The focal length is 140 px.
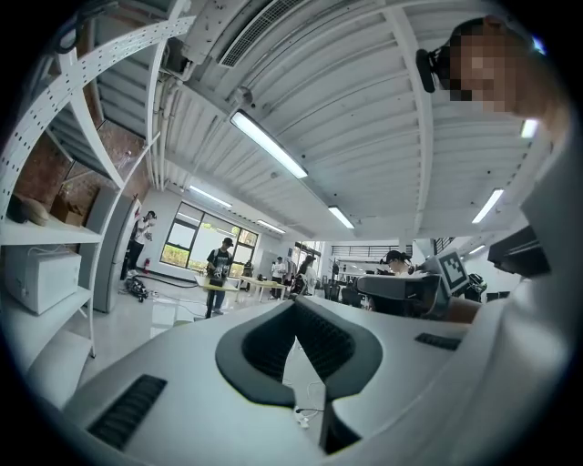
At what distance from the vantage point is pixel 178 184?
336.6 cm

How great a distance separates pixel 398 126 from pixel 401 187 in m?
1.231

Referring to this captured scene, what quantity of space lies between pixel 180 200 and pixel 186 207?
28.8 cm

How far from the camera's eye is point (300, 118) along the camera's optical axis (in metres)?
1.360

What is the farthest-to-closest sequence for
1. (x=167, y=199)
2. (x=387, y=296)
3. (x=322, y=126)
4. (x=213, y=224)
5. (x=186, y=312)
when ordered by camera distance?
1. (x=213, y=224)
2. (x=167, y=199)
3. (x=186, y=312)
4. (x=322, y=126)
5. (x=387, y=296)

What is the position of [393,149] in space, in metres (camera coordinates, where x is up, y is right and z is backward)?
(1.077, 1.325, -1.420)

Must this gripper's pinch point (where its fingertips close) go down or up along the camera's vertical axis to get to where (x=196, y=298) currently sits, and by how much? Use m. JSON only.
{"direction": "down", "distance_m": 1.499}

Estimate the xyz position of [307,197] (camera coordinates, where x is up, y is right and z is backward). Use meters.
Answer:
(0.764, 0.335, -3.006)

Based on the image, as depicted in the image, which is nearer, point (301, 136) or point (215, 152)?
point (301, 136)

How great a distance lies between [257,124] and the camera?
1.154 metres

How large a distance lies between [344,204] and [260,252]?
11.847 feet

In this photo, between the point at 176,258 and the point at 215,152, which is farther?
the point at 176,258

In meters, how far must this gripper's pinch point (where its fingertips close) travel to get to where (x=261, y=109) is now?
1.933

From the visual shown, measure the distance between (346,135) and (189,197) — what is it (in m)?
4.590

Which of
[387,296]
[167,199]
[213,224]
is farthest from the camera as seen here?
[213,224]

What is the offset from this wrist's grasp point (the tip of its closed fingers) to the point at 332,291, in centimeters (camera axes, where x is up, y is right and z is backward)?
(-149.2, 100.1, -316.3)

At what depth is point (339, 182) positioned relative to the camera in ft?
7.605

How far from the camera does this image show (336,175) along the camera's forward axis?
2162 millimetres

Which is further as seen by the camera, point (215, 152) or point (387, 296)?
point (215, 152)

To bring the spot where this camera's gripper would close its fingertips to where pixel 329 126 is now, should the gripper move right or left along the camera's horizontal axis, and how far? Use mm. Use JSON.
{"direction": "right", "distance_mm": 434}

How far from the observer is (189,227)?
397.9 centimetres

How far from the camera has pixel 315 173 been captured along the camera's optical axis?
222.4 centimetres

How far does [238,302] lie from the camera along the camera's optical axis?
10.786ft

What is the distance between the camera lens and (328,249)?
500.0cm

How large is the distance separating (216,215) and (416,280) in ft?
17.813

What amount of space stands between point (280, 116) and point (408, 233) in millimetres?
4343

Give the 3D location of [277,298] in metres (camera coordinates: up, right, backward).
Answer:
(-2.389, -0.535, -4.608)
